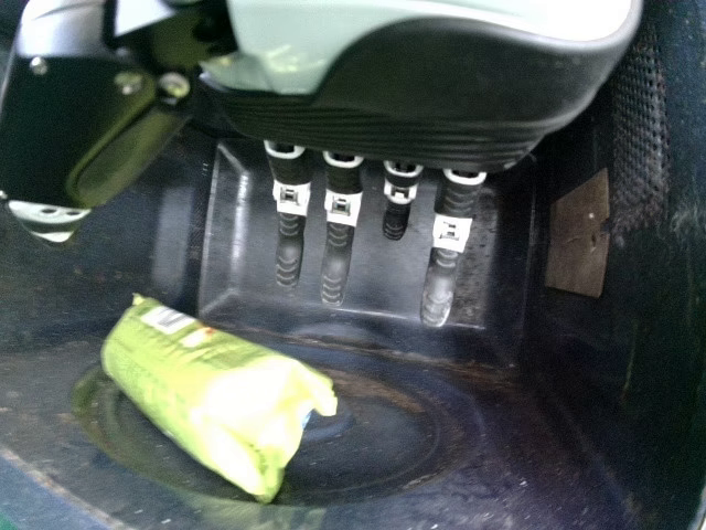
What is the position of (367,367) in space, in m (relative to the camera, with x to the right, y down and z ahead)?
(0.000, 0.103, 0.316)

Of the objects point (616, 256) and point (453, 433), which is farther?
point (453, 433)

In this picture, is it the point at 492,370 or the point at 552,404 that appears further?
the point at 492,370

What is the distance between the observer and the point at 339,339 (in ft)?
1.195

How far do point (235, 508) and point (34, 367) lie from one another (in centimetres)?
15.5

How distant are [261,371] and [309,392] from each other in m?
0.021

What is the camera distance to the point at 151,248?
32.1 centimetres

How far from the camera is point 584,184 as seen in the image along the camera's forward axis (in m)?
0.185

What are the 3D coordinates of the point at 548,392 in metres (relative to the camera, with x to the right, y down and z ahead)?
(0.105, 0.089, 0.211)

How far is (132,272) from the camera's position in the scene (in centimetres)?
30.0

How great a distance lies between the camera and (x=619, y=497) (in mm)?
93

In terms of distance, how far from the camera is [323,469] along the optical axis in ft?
0.497

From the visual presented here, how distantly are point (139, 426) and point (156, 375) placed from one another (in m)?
0.031

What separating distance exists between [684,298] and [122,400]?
236 millimetres

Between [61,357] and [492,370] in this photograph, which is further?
[492,370]

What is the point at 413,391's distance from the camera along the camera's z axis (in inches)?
10.52

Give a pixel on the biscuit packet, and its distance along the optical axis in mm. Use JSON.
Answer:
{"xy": [215, 398], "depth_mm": 132}

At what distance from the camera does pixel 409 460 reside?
161 mm
